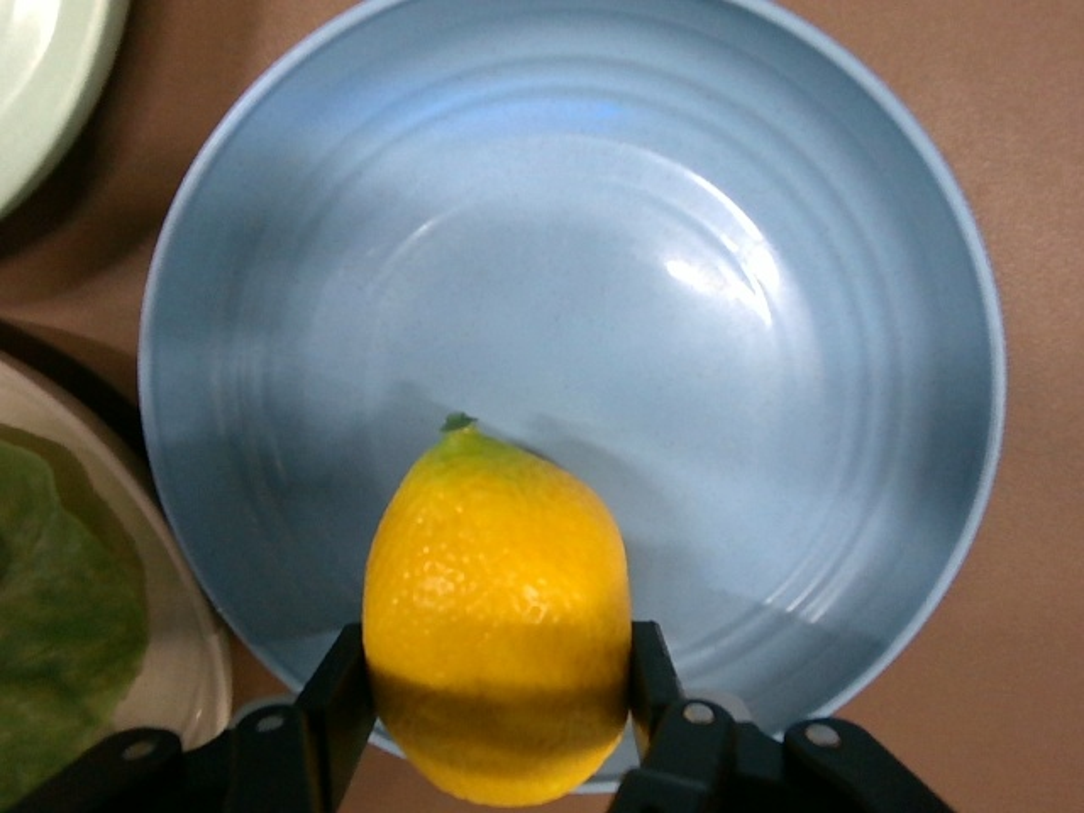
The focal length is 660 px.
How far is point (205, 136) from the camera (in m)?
0.163
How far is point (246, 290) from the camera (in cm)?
15.8
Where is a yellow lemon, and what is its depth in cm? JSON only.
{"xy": [495, 612], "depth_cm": 12.6}
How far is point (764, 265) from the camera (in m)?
0.155
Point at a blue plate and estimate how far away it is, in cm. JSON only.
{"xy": [678, 254], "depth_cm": 15.6}
